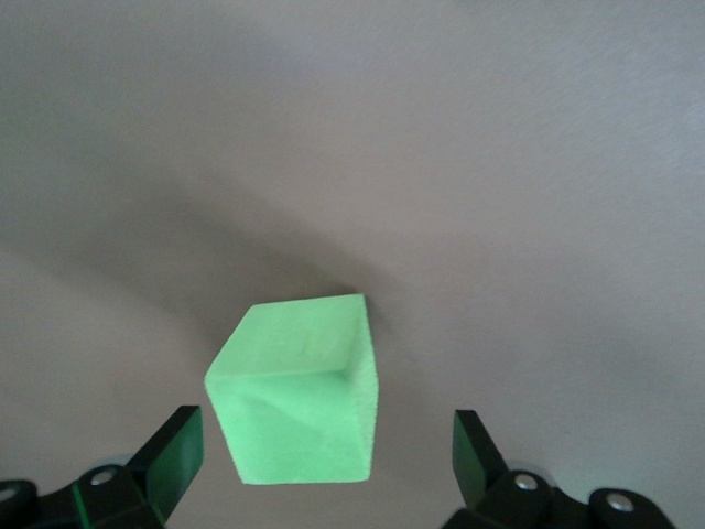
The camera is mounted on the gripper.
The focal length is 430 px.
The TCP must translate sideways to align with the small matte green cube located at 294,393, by 0.5 inches to the left.
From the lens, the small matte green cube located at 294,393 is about 6.1 inches away.
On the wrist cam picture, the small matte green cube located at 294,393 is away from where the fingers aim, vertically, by 0.7 inches up.
